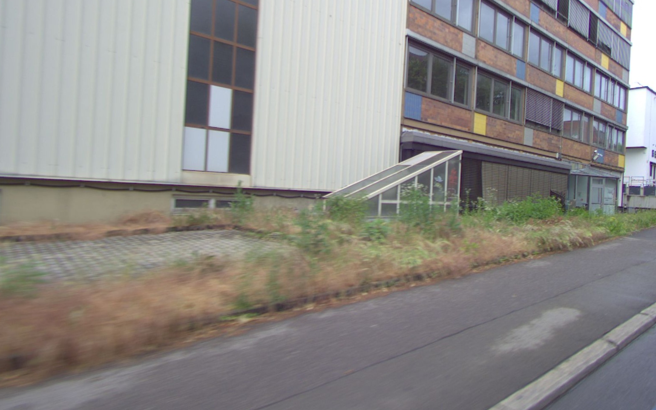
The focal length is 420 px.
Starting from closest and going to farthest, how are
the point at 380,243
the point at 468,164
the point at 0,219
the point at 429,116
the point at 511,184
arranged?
the point at 380,243 < the point at 0,219 < the point at 429,116 < the point at 468,164 < the point at 511,184

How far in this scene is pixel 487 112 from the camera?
19.9 metres

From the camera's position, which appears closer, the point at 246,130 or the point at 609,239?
the point at 609,239

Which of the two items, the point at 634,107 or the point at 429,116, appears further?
the point at 634,107

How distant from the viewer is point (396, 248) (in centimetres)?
729

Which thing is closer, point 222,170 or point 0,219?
point 0,219

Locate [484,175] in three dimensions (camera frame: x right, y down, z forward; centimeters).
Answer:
(713, -130, 1895)

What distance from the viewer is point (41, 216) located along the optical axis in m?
9.32

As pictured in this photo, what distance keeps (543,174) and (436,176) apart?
12800 millimetres

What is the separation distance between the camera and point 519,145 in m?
22.0

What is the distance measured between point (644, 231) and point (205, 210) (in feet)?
41.0

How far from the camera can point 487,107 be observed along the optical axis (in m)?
24.1

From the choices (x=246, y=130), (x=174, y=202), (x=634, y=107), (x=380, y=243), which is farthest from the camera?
(x=634, y=107)

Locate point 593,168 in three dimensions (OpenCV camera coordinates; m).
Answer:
(17.49, -2.29, 27.33)

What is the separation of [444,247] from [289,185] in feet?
22.2

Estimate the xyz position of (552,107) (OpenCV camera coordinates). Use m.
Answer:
(13.17, -5.49, 24.16)

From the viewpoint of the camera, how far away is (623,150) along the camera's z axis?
3263 cm

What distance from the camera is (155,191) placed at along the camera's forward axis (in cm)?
1078

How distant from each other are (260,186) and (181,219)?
106 inches

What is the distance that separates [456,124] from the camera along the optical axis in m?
18.4

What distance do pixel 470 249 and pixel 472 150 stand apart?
1225cm

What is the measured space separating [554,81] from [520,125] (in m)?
4.86

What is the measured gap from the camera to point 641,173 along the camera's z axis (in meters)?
37.7
